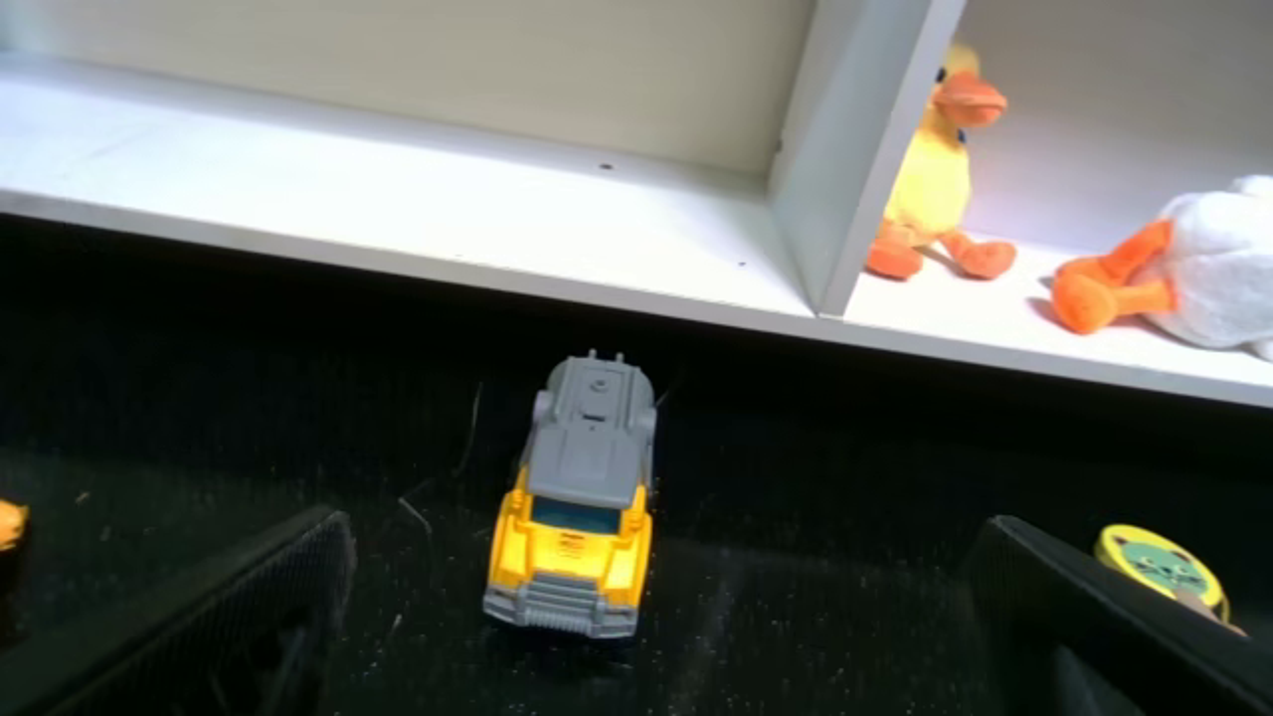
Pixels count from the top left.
[request] how long the yellow truck at pixel column 577, row 526 is?
[reply] 10.8 centimeters.
[request] How far does the yellow truck at pixel column 577, row 526 lie from the point of view of this shot?
[reply] 23.5 centimeters.
[request] need width of the yellow truck at pixel column 577, row 526
[reply] 4.9 centimeters.
